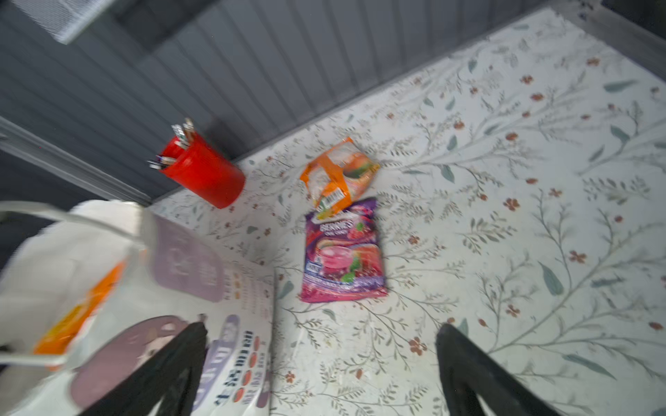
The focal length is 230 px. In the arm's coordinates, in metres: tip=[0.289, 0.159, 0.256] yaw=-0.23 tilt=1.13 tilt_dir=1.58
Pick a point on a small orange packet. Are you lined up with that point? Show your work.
Small orange packet: at (338, 175)
Where the gripper would land if lowered straight down: (412, 360)
Error right in the image ≈ -0.056 m
Error up in the image ≈ 0.247 m
Image right, in the arm's axes = (cos(yaw), sin(yaw)) = (cos(-0.23), sin(-0.23)) = (0.974, -0.228)
Image up, in the arm's axes = (-sin(yaw), cos(yaw)) = (0.228, 0.974)
Move = error right × image right + error up × image up = -0.056 × (0.974, -0.228) + 0.247 × (0.228, 0.974) = (0.002, 0.253) m
Goal = tip + move = (0.289, 0.159) + (0.002, 0.253) = (0.291, 0.412) m
Length of the move = √(0.002² + 0.253²) = 0.253 m
Lined up (within 0.02 m)? 0.253 ≥ 0.02, so no
